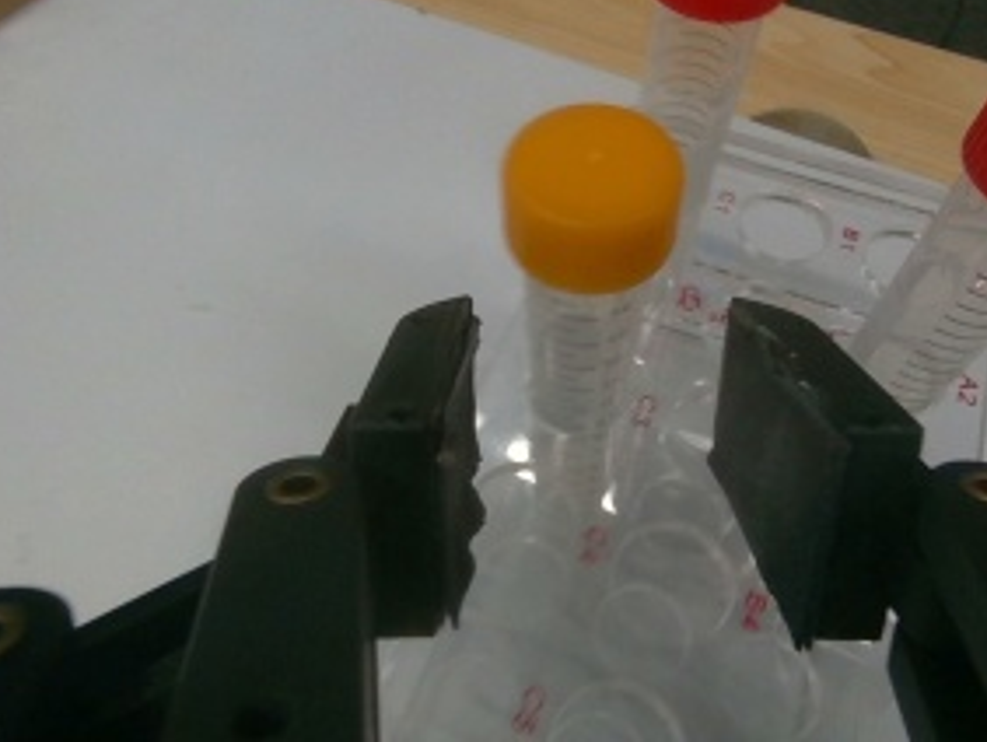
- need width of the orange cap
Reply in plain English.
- roughly 0.019 metres
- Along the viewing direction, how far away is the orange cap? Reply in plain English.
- 0.083 metres, roughly.
